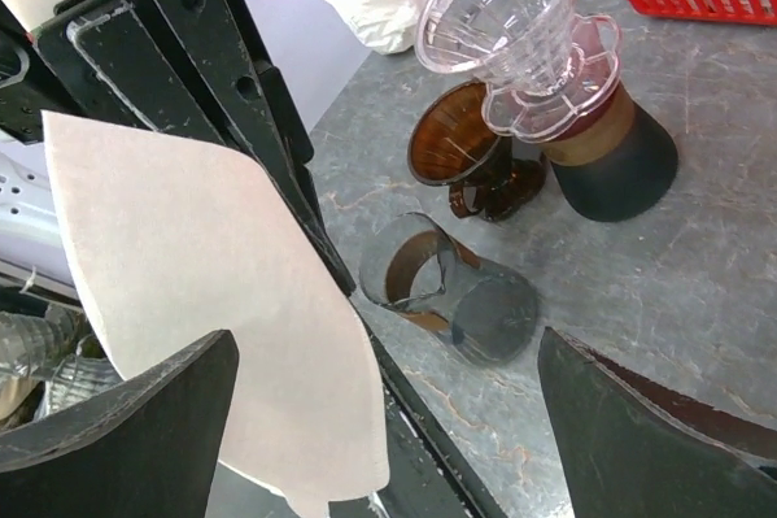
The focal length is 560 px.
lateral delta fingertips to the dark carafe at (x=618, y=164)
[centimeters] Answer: 16.3 to the right
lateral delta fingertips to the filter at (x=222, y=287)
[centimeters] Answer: 4.4 to the left
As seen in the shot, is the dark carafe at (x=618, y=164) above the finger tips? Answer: yes
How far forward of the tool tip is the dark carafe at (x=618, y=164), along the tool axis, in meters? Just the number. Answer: 0.228
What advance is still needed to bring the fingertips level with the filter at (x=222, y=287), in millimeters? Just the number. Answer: 13
